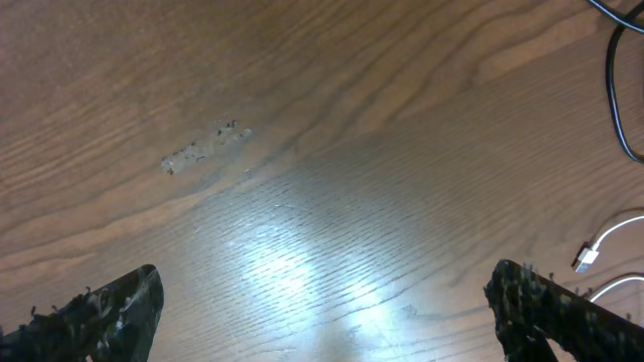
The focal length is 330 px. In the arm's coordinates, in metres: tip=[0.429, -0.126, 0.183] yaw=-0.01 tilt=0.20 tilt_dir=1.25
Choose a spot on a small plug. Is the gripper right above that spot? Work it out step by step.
Small plug: at (585, 258)
Where the gripper would land: (305, 167)
Error right in the picture ≈ 0.269 m
Error up in the picture ≈ -0.091 m
Picture right, in the arm's axes = (cos(yaw), sin(yaw)) = (cos(-0.01), sin(-0.01)) = (1.000, -0.010)
Picture up, in the arm's axes = (-sin(yaw), cos(yaw)) = (0.010, 1.000)
Move = error right * picture right + error up * picture up = 0.269 * (1.000, -0.010) + (-0.091) * (0.010, 1.000) = (0.268, -0.094) m
Target = tip + move = (0.429, -0.126) + (0.268, -0.094) = (0.697, -0.220) m
Length of the move = sqrt(0.268^2 + (-0.094)^2) = 0.284 m
Lined up (within 0.02 m)? 0.284 >= 0.02, so no
